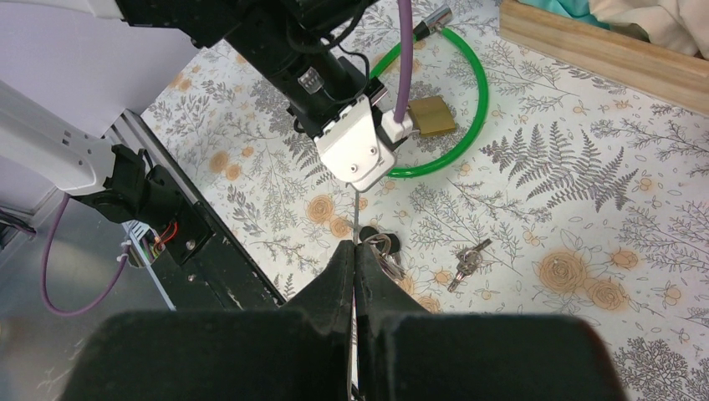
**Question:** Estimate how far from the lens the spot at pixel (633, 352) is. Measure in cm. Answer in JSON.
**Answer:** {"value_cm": 31.6}

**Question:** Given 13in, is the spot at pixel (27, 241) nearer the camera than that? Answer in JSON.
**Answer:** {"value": false}

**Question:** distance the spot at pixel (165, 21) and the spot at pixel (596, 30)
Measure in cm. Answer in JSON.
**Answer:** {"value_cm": 40.9}

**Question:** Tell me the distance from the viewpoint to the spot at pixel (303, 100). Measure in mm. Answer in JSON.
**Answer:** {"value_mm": 316}

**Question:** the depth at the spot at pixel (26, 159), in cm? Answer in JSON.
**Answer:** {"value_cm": 37.2}

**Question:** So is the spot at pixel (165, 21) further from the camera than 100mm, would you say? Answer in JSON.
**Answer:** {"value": true}

